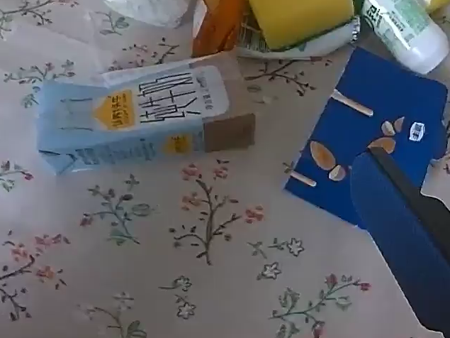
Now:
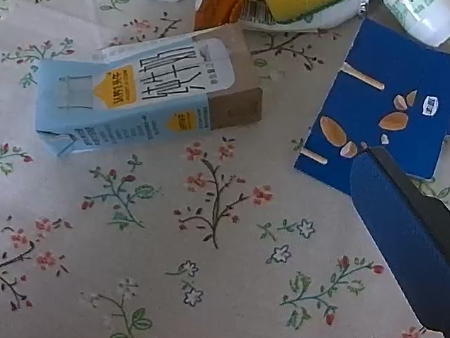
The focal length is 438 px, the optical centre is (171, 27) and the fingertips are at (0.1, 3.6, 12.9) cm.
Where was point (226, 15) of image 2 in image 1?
[222, 42]
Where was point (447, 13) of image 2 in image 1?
[436, 41]
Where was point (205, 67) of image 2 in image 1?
[201, 93]
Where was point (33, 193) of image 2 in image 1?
[33, 209]
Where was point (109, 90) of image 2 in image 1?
[108, 113]
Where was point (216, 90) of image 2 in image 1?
[211, 115]
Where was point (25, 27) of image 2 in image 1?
[27, 48]
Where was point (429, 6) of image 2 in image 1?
[419, 35]
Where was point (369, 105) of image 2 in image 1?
[357, 131]
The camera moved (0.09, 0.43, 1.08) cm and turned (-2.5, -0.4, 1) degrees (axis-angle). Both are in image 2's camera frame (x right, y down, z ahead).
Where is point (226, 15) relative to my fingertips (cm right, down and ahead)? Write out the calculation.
Match in image 1: (222, 42)
Lens distortion: small
With the camera's turn undone = (222, 42) rotated by (2.5, 0.4, -1) degrees = (225, 22)
Parallax in y = 22 − 15 = 7 px, too small to triangulate
Depth by eye ≈ 25.5 cm
Right of the camera = (x − centre x) × depth / focal length = (226 − 171) × 25.5 / 438 = 3.2 cm
Down from the camera = (y − centre y) × depth / focal length = (15 − 27) × 25.5 / 438 = -0.7 cm
From the fingertips = (right, down, depth) − fingertips = (3.2, -0.7, 25.5) − (0.1, 3.6, 12.9) = (3.1, -4.3, 12.6) cm
Between the fingers? no
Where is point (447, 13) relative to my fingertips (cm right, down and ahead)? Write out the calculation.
Match in image 1: (436, 41)
Lens distortion: too large to triangulate
Depth by eye ≈ 23.3 cm
Right of the camera ≈ 17.2 cm
Down from the camera ≈ -0.9 cm
From the fingertips = (right, down, depth) − fingertips = (17.2, -0.9, 23.3) − (0.1, 3.6, 12.9) = (17.1, -4.5, 10.4) cm
Between the fingers? no
